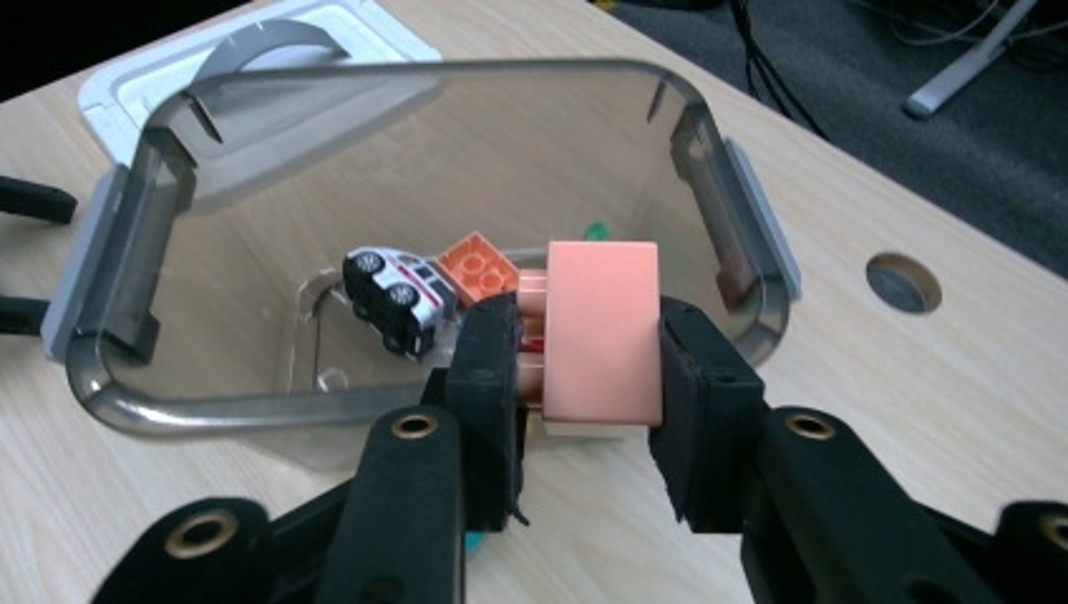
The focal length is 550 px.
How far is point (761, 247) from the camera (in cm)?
20.5
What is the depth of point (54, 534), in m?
0.256
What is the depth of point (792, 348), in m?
0.330
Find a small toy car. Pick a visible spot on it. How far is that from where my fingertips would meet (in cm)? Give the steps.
Where the fingertips would meet: at (576, 333), depth ≈ 11.2 cm
Small toy car: at (401, 295), depth ≈ 27.9 cm
Ahead = object depth - fingertip depth = 27.9 - 11.2 = 16.7 cm
Right of the fingertips ≈ -7.6 cm
Down from the fingertips ≈ -1.0 cm
Distance = sqrt(ahead^2 + right^2 + down^2) = sqrt(16.7^2 + (-7.6)^2 + (-1.0)^2) = 18.4 cm
